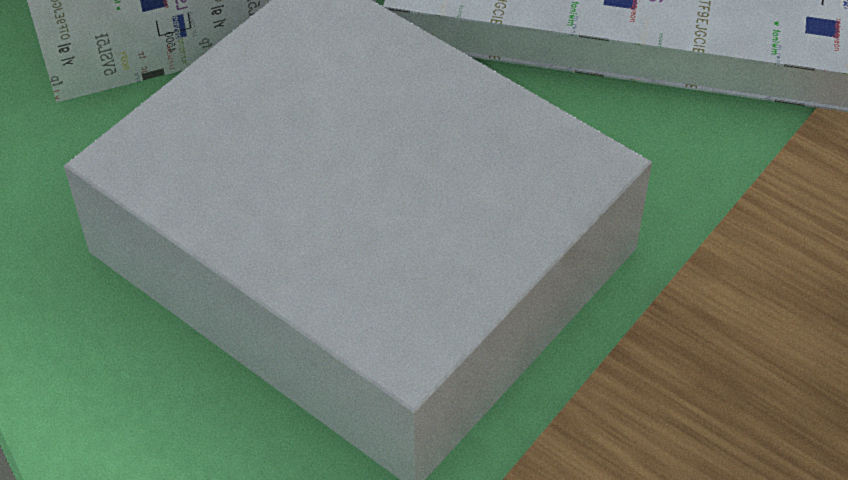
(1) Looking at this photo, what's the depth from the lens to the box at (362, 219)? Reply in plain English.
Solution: The distance from the camera to the box at (362, 219) is 0.479 meters.
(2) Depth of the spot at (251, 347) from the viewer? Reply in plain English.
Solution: Looking through the camera, the spot at (251, 347) is about 0.488 meters away.
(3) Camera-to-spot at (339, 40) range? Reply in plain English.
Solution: The depth of the spot at (339, 40) is 0.528 meters.
